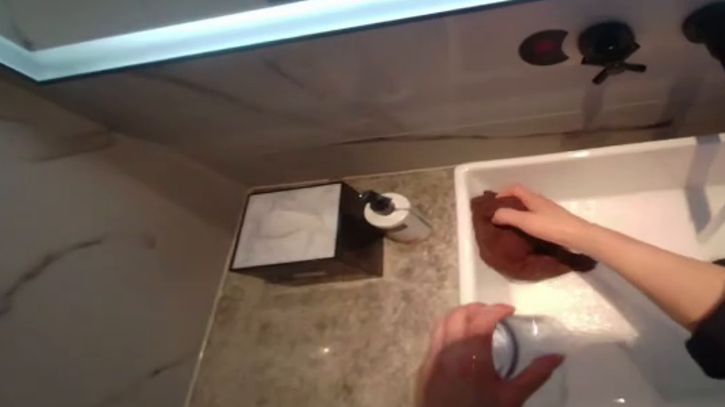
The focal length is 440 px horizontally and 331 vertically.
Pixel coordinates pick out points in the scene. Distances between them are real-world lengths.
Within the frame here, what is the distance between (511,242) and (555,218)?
91 mm

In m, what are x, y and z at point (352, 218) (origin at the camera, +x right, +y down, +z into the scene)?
(-0.011, 0.030, 0.709)

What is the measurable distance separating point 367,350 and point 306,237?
0.224m

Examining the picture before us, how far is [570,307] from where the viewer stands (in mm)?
495

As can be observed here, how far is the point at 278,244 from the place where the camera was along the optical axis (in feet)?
1.998

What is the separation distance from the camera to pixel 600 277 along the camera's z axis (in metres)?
0.503

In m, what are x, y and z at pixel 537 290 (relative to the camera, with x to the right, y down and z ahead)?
(0.214, 0.145, 0.519)

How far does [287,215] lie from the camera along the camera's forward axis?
0.622 metres

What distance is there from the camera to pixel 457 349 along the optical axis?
0.330 meters

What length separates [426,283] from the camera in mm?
641

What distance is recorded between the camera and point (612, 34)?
1.208 feet

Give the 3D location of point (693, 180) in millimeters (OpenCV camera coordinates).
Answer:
(410, -35, 467)

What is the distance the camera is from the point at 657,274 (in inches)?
12.29

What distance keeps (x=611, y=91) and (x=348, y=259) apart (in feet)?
1.641

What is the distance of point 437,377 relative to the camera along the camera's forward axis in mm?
324
